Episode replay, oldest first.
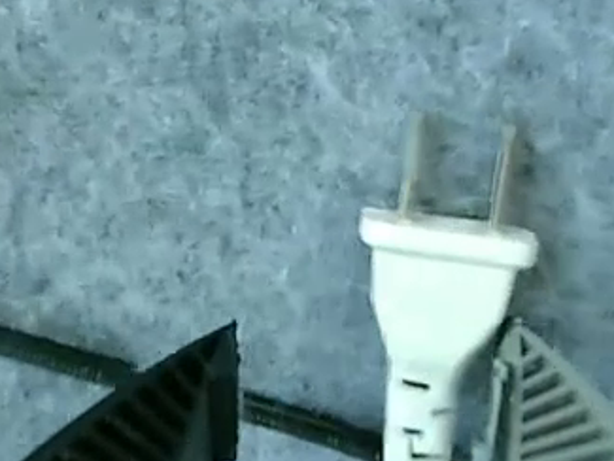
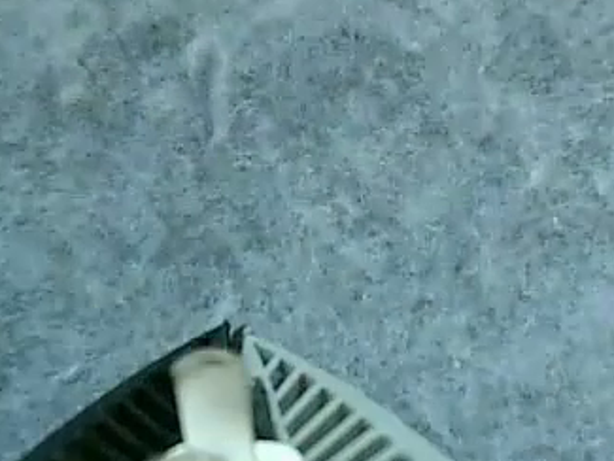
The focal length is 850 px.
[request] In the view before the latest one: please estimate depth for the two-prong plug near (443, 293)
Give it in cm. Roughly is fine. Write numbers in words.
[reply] Twelve centimetres
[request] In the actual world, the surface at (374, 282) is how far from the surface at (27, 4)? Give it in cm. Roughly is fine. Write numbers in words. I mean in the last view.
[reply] Nine centimetres
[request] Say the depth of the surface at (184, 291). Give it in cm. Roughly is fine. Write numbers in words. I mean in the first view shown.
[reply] Fourteen centimetres
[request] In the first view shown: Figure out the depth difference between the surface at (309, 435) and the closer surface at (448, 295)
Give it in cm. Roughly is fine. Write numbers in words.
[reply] Two centimetres
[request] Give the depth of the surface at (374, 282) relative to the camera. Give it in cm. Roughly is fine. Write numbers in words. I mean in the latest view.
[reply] Seventeen centimetres
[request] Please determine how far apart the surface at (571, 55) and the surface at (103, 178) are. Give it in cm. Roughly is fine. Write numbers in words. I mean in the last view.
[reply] Nine centimetres
